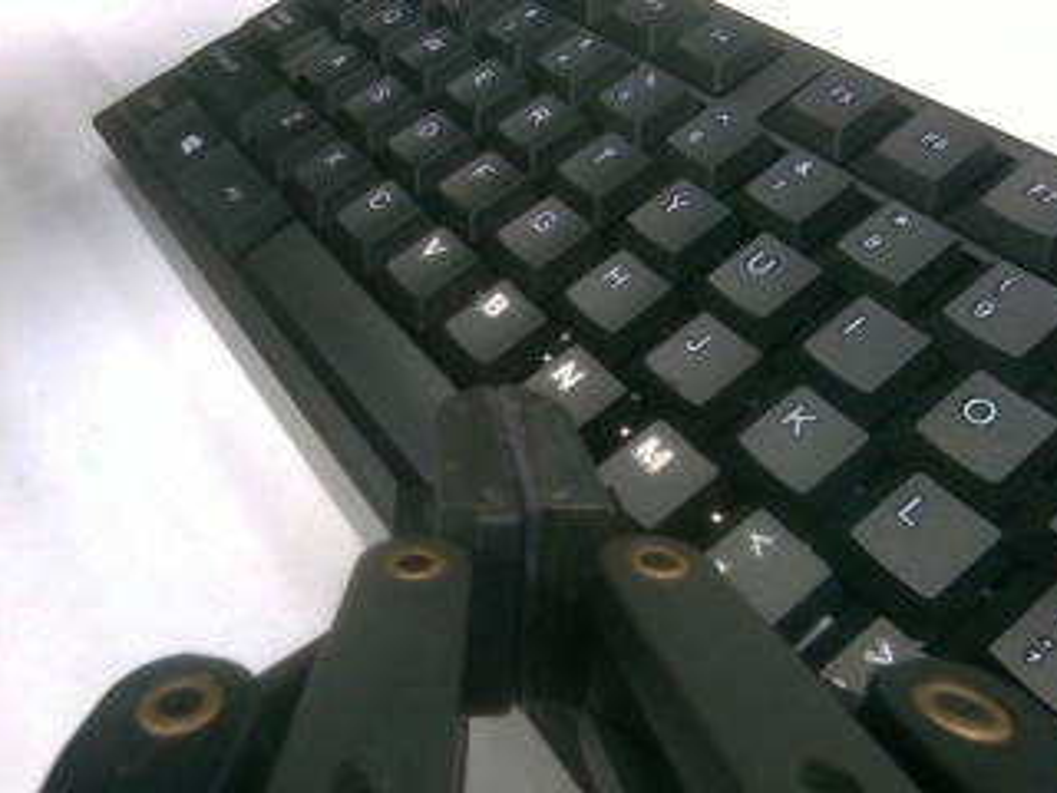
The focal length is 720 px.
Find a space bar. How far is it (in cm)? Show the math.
Location: (331, 312)
Opposite edges: (333, 369), (391, 320)
Apparent size = sqrt((391 - 333)^2 + (369 - 320)^2) = 76 px
Physical size ≈ 1.4 cm
Depth = focal length * physical size / apparent size = 720 * 1.4 / 76 = 13.3 cm
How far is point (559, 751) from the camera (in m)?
0.085
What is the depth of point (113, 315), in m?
0.169
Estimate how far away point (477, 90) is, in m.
0.156
